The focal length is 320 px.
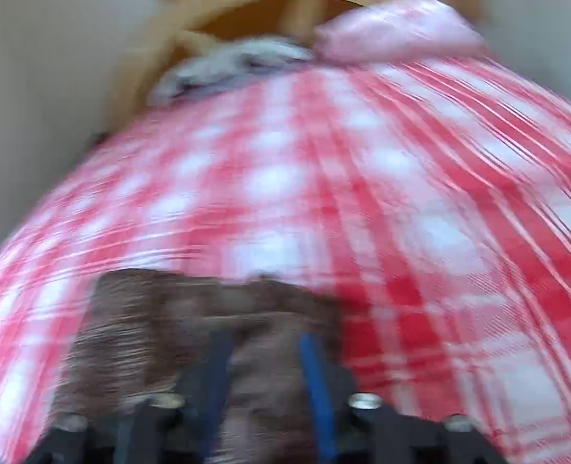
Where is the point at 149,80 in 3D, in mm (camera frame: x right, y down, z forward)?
(-669, -782, 1381)

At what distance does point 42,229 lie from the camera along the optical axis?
57.1 cm

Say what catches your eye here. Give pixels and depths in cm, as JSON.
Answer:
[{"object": "garment", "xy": [135, 330], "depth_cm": 20.5}]

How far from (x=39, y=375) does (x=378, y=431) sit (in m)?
0.349

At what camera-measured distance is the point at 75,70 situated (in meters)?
1.339

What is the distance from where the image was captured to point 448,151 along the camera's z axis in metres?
0.396

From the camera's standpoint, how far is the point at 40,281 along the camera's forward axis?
1.268 ft

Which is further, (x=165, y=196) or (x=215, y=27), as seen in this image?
(x=215, y=27)

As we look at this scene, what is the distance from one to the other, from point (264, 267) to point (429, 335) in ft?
0.526

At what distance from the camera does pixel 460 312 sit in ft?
0.682

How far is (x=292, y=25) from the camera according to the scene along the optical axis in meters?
1.242

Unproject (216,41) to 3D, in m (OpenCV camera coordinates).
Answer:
(-0.304, -0.899, 1.284)

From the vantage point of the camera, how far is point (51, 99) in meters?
1.414

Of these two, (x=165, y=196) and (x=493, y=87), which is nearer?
(x=165, y=196)

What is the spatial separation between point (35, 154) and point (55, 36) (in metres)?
0.719

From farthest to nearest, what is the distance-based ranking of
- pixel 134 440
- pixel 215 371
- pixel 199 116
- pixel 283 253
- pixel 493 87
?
pixel 199 116 → pixel 493 87 → pixel 283 253 → pixel 215 371 → pixel 134 440

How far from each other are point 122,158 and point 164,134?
0.136m

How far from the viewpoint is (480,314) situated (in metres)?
0.202
